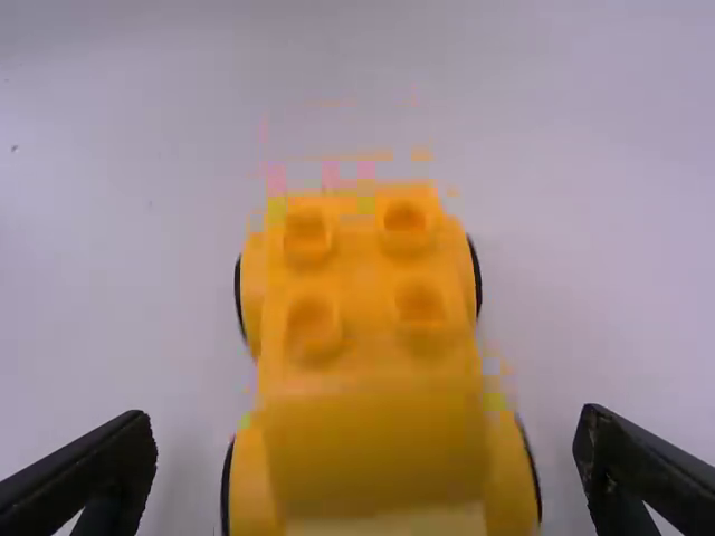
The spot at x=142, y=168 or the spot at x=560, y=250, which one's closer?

the spot at x=560, y=250

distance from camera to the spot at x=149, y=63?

~0.208 m

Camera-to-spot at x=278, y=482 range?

~0.067 m

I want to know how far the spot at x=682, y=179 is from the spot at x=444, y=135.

~0.086 m

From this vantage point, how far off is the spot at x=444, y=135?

~0.172 m

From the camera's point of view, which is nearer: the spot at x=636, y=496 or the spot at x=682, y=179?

the spot at x=636, y=496

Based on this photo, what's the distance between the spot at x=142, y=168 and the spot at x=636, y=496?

~0.181 m

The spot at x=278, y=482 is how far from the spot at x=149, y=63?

~0.213 m

